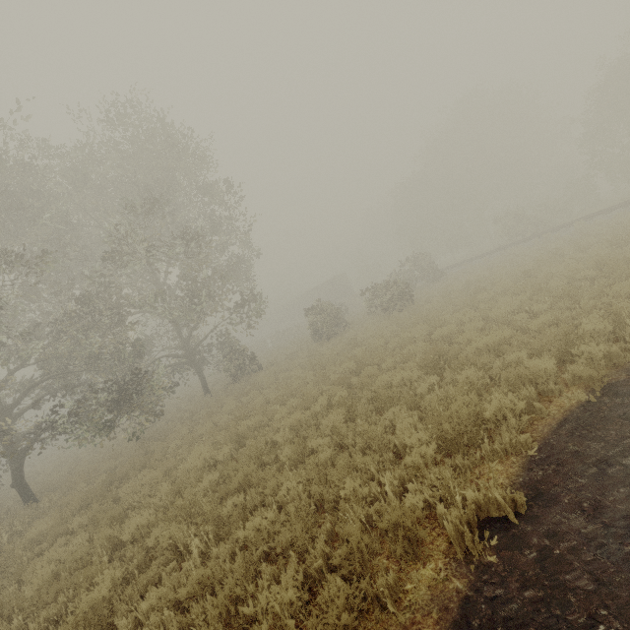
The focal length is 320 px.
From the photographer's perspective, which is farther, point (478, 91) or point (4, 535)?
point (478, 91)

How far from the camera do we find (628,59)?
979 inches

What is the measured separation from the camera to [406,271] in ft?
92.8

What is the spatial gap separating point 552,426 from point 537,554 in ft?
7.46

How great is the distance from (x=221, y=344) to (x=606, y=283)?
20.4 m

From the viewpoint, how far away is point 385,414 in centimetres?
698

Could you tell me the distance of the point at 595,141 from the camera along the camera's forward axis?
27797 mm

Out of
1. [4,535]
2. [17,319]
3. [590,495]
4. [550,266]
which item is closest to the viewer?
[590,495]

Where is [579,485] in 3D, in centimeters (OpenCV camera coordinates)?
(312, 202, 372)

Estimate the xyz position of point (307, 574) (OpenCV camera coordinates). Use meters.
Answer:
(-0.09, 3.22, 3.91)

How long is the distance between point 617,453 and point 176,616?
582 cm

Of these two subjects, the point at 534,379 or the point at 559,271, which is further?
the point at 559,271

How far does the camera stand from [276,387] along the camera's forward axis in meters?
15.1

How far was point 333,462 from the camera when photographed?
6.42 m

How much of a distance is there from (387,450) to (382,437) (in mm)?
276

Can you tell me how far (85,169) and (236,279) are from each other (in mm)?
10221

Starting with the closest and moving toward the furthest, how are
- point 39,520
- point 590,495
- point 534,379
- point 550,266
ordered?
point 590,495 → point 534,379 → point 39,520 → point 550,266

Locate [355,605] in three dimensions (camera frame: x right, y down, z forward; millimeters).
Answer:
(395, 2815, 3049)

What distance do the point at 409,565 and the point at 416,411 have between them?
3.21 metres

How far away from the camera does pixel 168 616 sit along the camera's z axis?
12.8ft

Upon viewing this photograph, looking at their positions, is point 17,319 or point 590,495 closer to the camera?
point 590,495

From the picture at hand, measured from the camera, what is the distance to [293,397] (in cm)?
1246

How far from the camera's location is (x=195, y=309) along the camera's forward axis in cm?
1673
